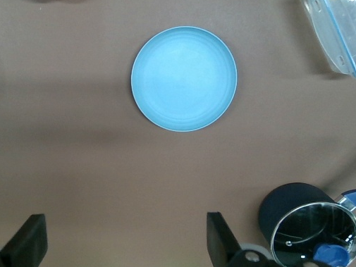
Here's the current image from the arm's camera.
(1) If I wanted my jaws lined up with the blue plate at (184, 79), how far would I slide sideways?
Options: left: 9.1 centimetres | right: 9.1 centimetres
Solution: right: 9.1 centimetres
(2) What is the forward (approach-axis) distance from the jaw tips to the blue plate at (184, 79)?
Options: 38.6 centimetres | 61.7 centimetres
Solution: 38.6 centimetres
